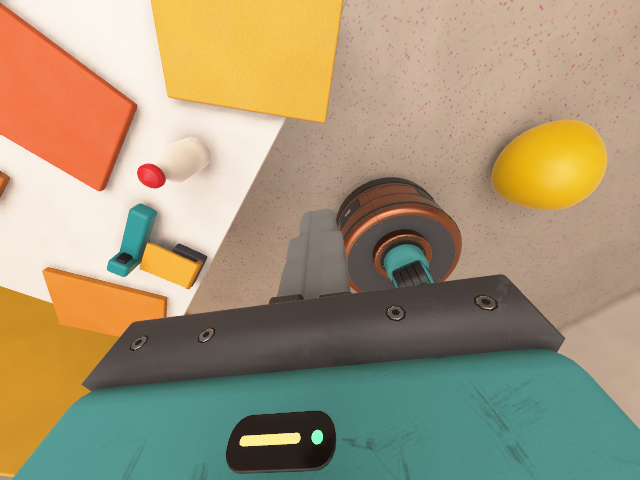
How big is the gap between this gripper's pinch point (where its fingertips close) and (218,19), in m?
0.478

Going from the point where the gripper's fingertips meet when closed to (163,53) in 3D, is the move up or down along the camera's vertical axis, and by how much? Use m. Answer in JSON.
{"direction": "up", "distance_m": 0.330}

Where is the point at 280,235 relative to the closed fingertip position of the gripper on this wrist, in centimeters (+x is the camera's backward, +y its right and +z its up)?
(-143.9, -26.7, 2.0)

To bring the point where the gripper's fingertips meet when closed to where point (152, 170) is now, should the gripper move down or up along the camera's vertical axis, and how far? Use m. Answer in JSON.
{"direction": "up", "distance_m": 0.105}

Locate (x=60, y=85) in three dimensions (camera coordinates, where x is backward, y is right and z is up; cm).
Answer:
(-45.9, -50.6, 30.1)

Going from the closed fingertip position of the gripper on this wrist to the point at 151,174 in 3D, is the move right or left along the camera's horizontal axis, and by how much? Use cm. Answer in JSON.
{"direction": "left", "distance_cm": 28.1}

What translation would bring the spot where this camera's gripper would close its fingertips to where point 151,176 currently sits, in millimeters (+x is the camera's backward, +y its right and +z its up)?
(-240, -281, 95)

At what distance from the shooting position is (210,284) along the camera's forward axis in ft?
6.063

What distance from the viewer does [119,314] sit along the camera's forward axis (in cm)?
83.1

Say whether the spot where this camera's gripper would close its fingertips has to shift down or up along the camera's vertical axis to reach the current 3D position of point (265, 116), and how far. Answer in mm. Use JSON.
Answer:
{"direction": "up", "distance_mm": 254}

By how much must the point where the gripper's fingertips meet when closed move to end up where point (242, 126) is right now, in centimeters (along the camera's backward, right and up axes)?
(-36.3, -17.0, 23.8)

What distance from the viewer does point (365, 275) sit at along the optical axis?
47.07 inches

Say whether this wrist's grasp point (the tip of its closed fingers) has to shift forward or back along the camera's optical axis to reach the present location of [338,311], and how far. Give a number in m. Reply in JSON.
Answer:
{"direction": "back", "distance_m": 0.091}

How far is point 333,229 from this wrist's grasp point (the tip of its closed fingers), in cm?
2.8

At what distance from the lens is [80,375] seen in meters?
1.413

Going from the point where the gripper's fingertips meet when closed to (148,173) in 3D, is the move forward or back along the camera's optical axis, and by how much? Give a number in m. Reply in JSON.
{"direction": "forward", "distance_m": 0.237}

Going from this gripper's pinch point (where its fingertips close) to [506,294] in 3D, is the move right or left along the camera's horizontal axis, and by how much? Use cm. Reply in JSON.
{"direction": "right", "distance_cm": 4.4}

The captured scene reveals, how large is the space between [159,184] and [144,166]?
34 millimetres

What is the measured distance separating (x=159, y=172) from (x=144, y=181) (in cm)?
2.8
